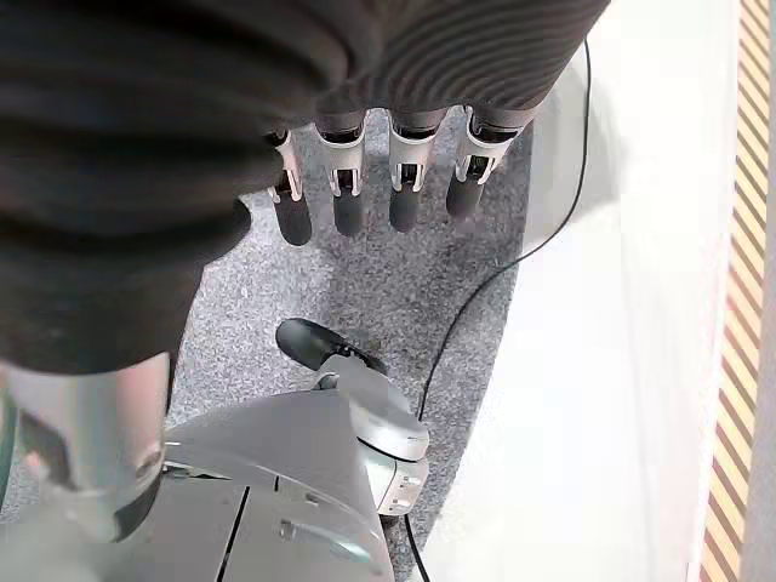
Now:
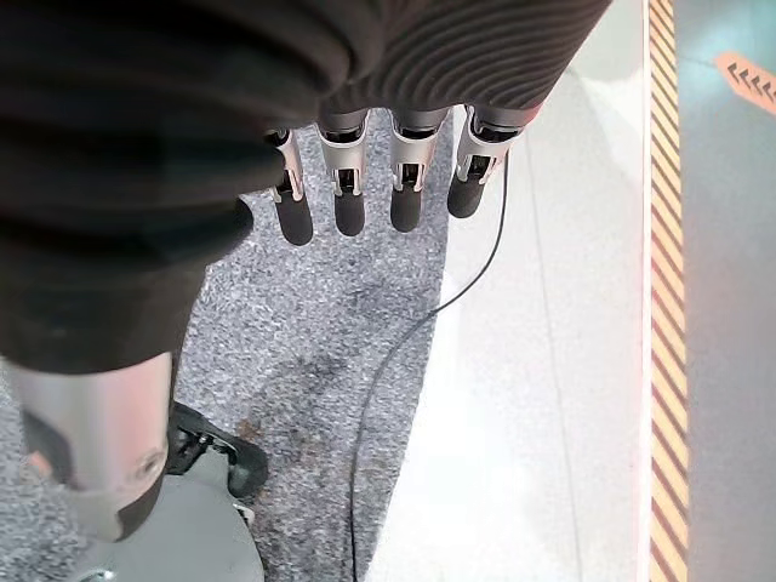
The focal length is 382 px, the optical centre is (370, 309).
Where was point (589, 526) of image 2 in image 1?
[653, 441]
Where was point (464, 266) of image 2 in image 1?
[546, 219]
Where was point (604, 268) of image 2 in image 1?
[681, 216]
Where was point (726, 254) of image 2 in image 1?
out of view
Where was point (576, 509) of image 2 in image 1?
[641, 426]
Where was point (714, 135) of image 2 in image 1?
out of view
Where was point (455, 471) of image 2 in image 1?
[533, 389]
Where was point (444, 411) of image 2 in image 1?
[524, 342]
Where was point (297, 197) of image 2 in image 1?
on the gripper
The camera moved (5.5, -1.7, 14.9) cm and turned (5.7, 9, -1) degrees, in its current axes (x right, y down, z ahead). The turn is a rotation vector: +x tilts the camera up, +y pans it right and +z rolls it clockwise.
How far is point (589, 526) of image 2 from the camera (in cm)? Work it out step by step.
Same point in image 1: (653, 441)
Lens distortion: small
Corrected for the turn = (653, 441) rotated by (-5.7, -9, 1) degrees = (575, 474)
Shift in y = 474 - 526 = -52 px
Pixels from centre = 474 - 309 = 165 px
Depth = (focal length · move down - pixels from centre · move ahead) / shift = (382 · (-1.7) - 165 · 14.9) / (-52) = (-649.4 - 2458.5) / (-52) = -3107.9 / (-52) = 59.8 cm
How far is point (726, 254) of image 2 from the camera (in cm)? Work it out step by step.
Same point in image 1: out of view, so can't triangulate
Depth by eye ≈ 85.4 cm
